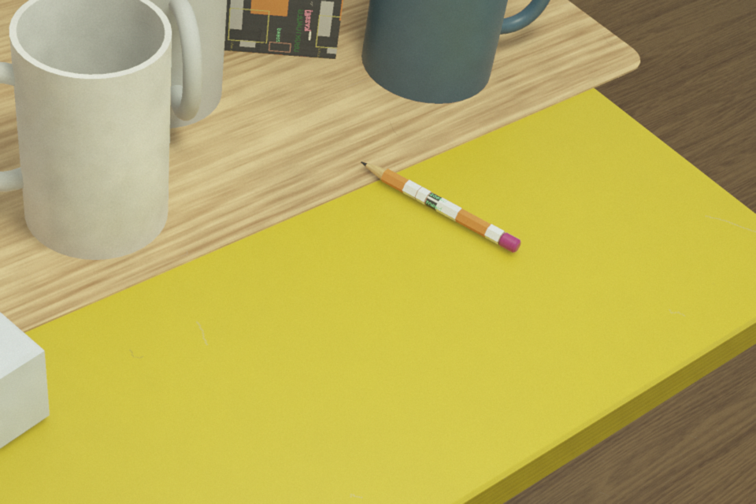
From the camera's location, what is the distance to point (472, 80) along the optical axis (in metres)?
0.770

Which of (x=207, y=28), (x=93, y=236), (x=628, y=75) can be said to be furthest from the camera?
(x=628, y=75)

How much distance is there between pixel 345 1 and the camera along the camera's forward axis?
836 mm

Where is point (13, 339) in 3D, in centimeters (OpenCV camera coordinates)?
(-15.2, 3.7, 54.4)

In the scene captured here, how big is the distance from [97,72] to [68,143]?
6.9 cm

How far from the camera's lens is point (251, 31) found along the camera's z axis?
772 mm

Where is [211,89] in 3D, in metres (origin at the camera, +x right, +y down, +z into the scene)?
(-0.093, -0.090, 0.726)

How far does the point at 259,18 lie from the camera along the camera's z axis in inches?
30.17

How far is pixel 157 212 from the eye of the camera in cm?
65.2

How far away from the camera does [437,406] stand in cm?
61.0

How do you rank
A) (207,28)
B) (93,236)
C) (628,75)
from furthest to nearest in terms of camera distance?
(628,75) > (207,28) > (93,236)

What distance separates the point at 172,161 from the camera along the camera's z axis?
27.81 inches

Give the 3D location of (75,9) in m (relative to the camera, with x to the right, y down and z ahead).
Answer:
(-0.144, -0.115, 0.623)

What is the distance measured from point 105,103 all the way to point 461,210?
207 millimetres

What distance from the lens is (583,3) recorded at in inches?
88.26

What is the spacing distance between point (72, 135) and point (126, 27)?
7.0 cm

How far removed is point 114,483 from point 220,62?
0.869 ft

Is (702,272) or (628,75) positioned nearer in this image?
(702,272)

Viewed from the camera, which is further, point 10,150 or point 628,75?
point 628,75

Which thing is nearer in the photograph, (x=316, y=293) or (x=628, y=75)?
(x=316, y=293)

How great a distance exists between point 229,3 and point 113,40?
0.441 ft

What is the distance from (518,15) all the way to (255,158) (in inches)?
7.75

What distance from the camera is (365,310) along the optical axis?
2.125 ft
